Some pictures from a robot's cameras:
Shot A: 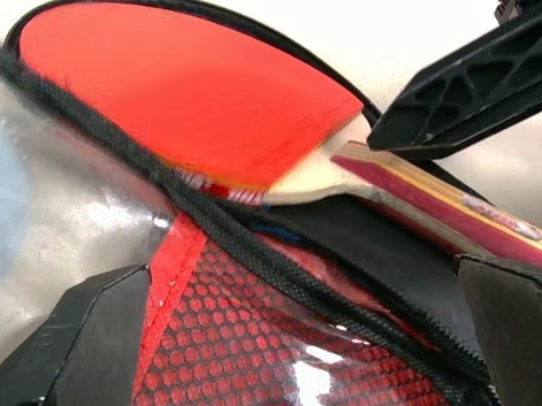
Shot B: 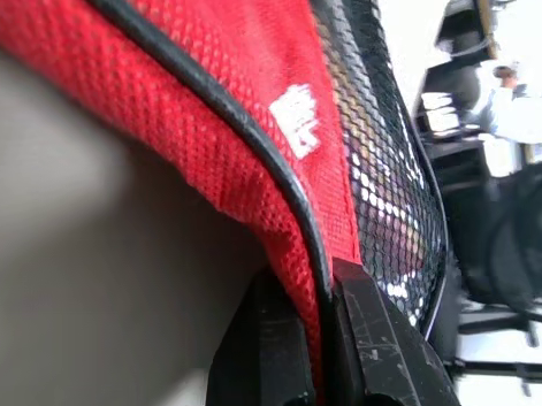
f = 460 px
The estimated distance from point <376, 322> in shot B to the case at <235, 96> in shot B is 4 centimetres.
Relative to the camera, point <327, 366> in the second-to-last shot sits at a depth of 12 centimetres.
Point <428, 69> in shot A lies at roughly 16 centimetres from the camera.
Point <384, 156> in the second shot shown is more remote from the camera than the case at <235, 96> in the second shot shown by 9 centimetres.
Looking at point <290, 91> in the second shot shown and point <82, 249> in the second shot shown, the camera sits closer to point <82, 249> in the second shot shown.
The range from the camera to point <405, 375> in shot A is 13 centimetres.
